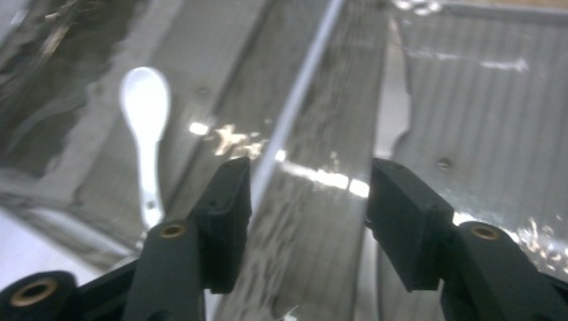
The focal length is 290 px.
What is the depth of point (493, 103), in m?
0.189
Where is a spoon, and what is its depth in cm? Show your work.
Location: (145, 90)
Endpoints: (144, 67), (144, 225)
Apparent span = 225 - 67 = 158 px
True span ≈ 12.8 cm
Distance from the camera = focal length * true span / apparent span = 290 * 12.8 / 158 = 23.5 cm
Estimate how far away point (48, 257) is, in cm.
24.0
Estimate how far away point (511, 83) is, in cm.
19.0
